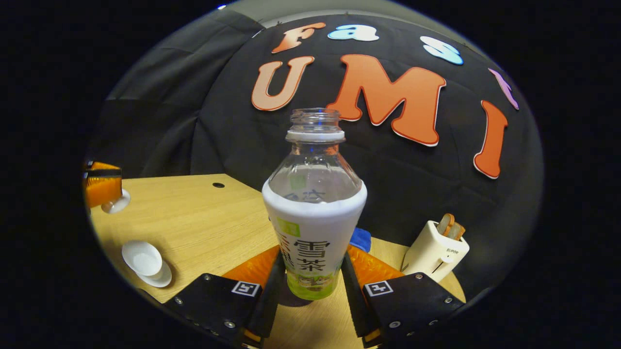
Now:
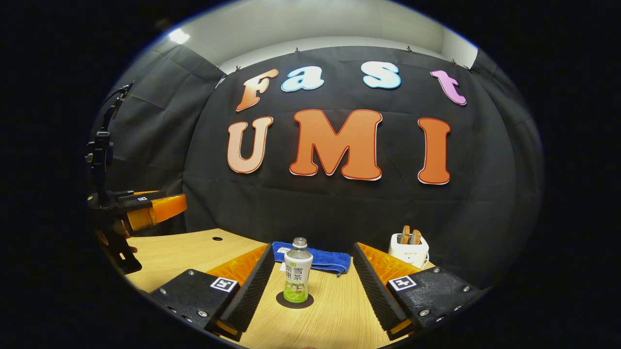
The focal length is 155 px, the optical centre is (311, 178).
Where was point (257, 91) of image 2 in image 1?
[299, 37]
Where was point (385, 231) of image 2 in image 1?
[421, 215]
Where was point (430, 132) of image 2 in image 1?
[491, 117]
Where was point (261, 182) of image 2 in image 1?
[286, 121]
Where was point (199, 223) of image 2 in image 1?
[205, 166]
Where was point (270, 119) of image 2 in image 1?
[311, 58]
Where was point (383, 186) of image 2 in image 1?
[436, 157]
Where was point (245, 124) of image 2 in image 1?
[280, 63]
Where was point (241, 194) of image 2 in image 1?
[258, 135]
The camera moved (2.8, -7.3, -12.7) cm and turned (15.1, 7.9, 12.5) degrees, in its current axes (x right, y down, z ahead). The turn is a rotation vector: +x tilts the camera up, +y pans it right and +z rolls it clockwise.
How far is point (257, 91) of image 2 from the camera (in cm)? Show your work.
Same point in image 1: (299, 37)
Lens distortion: too large to triangulate
Depth by eye ≈ 74.7 cm
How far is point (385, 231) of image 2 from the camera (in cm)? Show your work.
Same point in image 1: (421, 215)
Lens distortion: too large to triangulate
Depth by eye ≈ 49.9 cm
